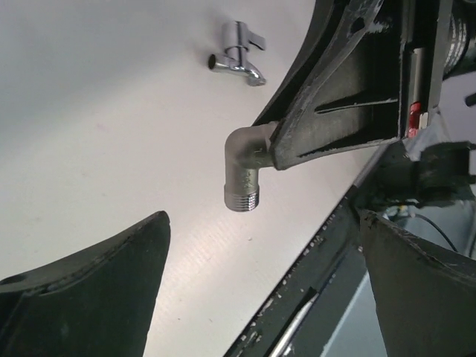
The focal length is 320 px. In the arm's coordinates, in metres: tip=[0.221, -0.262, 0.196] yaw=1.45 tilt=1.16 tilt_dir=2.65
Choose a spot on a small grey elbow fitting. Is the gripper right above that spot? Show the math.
Small grey elbow fitting: pixel (247, 155)
Where the gripper would land: (137, 222)
Error right in the image ≈ -0.002 m
Error up in the image ≈ 0.031 m
Image right, in the arm's axes = (cos(yaw), sin(yaw)) = (cos(1.45), sin(1.45)) = (0.121, 0.993)
Image up, in the arm's axes = (-sin(yaw), cos(yaw)) = (-0.993, 0.121)
Move = error right × image right + error up × image up = -0.002 × (0.121, 0.993) + 0.031 × (-0.993, 0.121) = (-0.031, 0.002) m
New position = tip + move = (0.221, -0.262) + (-0.031, 0.002) = (0.190, -0.260) m
Distance to move = √((-0.031)² + 0.002²) = 0.031 m
Lined up (within 0.02 m)? 0.031 ≥ 0.02, so no
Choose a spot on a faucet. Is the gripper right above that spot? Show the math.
Faucet: pixel (230, 62)
Where the gripper would land: (137, 222)
Error right in the image ≈ 0.083 m
Error up in the image ≈ 0.173 m
Image right, in the arm's axes = (cos(yaw), sin(yaw)) = (cos(1.45), sin(1.45)) = (0.121, 0.993)
Image up, in the arm's axes = (-sin(yaw), cos(yaw)) = (-0.993, 0.121)
Move = error right × image right + error up × image up = 0.083 × (0.121, 0.993) + 0.173 × (-0.993, 0.121) = (-0.162, 0.103) m
New position = tip + move = (0.221, -0.262) + (-0.162, 0.103) = (0.059, -0.159) m
Distance to move = √((-0.162)² + 0.103²) = 0.192 m
Lined up (within 0.02 m)? 0.192 ≥ 0.02, so no
